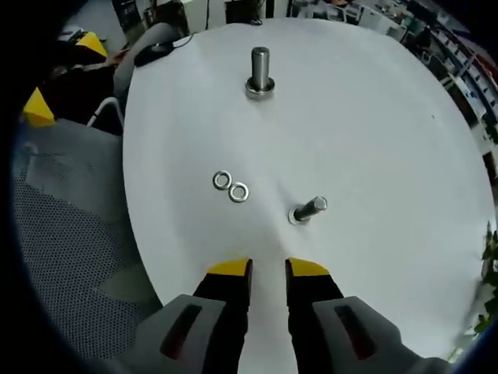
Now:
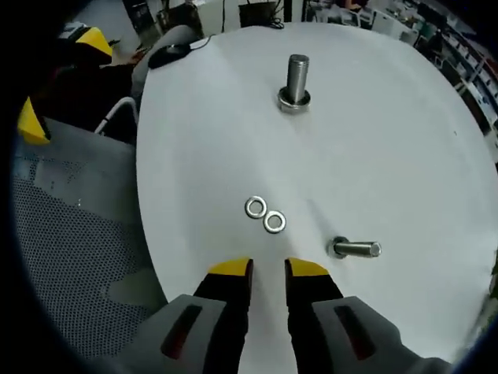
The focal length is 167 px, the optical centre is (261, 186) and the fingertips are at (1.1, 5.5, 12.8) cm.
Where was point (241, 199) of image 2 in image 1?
[210, 174]
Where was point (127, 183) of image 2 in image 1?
[114, 174]
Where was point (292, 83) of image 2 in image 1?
[256, 72]
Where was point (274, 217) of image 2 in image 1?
[238, 188]
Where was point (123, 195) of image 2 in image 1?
[110, 188]
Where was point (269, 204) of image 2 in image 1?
[235, 177]
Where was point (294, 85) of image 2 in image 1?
[258, 74]
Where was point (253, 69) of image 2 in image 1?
[227, 63]
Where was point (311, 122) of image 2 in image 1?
[276, 106]
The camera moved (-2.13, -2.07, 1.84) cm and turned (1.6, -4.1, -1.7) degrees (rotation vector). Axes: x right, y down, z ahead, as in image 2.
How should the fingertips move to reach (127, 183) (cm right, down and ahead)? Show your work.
Same point in image 1: (114, 174)
Lens distortion: too large to triangulate
Depth ≈ 16.7 cm
Right of the camera ≈ -17.7 cm
Down from the camera ≈ -0.4 cm
Offset = (right, down, depth) - fingertips = (-17.7, -0.4, 16.7) - (1.1, 5.5, 12.8) = (-18.8, -5.9, 3.9) cm
If I closed now, would that point be between the fingertips? no
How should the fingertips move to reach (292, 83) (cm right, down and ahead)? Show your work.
Same point in image 1: (256, 72)
Lens distortion: too large to triangulate
Depth ≈ 13.9 cm
Right of the camera ≈ 3.0 cm
Down from the camera ≈ -10.1 cm
Offset = (right, down, depth) - fingertips = (3.0, -10.1, 13.9) - (1.1, 5.5, 12.8) = (1.9, -15.6, 1.1) cm
If I closed now, would that point be between the fingertips? no
